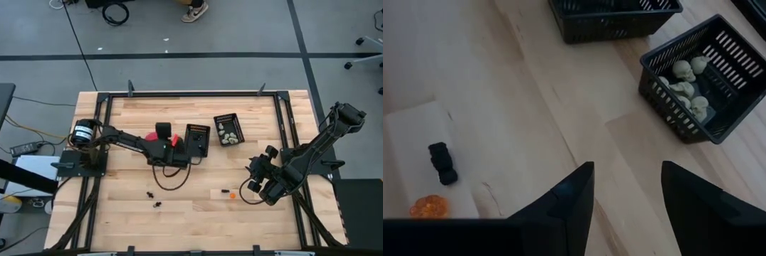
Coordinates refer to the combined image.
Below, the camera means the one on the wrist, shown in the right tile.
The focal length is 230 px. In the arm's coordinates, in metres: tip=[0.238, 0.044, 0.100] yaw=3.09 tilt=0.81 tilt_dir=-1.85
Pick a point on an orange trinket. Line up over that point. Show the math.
Orange trinket: at (428, 206)
Spot straight below the gripper: (590, 198)
Error right in the picture ≈ -0.128 m
Error up in the picture ≈ -0.011 m
Picture right, in the arm's axes = (cos(yaw), sin(yaw)) = (cos(3.09), sin(3.09)) = (-0.999, 0.052)
Picture up, in the arm's axes = (-sin(yaw), cos(yaw)) = (-0.052, -0.999)
Move = error right × picture right + error up × picture up = -0.128 × (-0.999, 0.052) + (-0.011) × (-0.052, -0.999) = (0.128, 0.004) m
Target = tip + move = (0.238, 0.044) + (0.128, 0.004) = (0.366, 0.048) m
Length of the move = √(0.128² + 0.004²) = 0.128 m
Already lined up (within 0.02 m)? 0.128 ≥ 0.02, so no
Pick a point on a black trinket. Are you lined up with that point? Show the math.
Black trinket: at (442, 164)
Spot straight below the gripper: (590, 198)
Error right in the picture ≈ -0.125 m
Error up in the picture ≈ 0.023 m
Picture right, in the arm's axes = (cos(yaw), sin(yaw)) = (cos(3.09), sin(3.09)) = (-0.999, 0.052)
Picture up, in the arm's axes = (-sin(yaw), cos(yaw)) = (-0.052, -0.999)
Move = error right × picture right + error up × picture up = -0.125 × (-0.999, 0.052) + 0.023 × (-0.052, -0.999) = (0.124, -0.029) m
Target = tip + move = (0.238, 0.044) + (0.124, -0.029) = (0.362, 0.015) m
Length of the move = √(0.124² + (-0.029)²) = 0.127 m
Lined up (within 0.02 m)? 0.127 ≥ 0.02, so no
